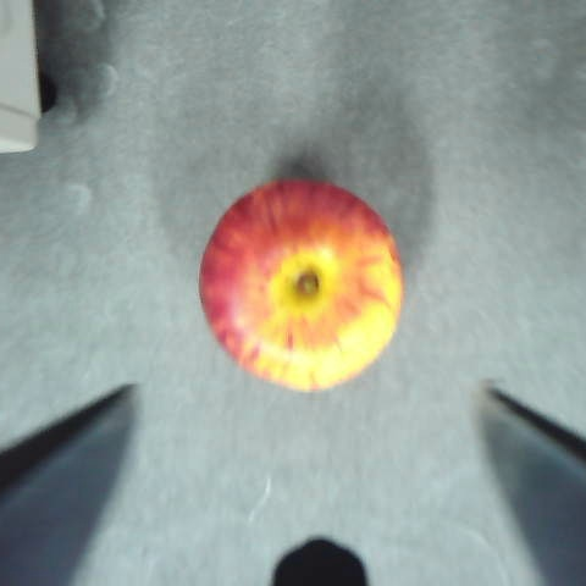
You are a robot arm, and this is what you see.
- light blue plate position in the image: not in this picture
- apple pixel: [300, 282]
